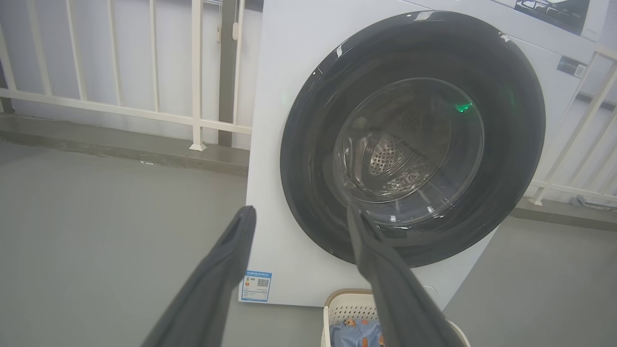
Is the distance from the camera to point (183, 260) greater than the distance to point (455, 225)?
Yes
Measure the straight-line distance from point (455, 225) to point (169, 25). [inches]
~48 inches
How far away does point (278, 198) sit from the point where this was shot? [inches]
~18 inches
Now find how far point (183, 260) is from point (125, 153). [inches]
~29 inches
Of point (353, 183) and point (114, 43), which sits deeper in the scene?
Point (114, 43)
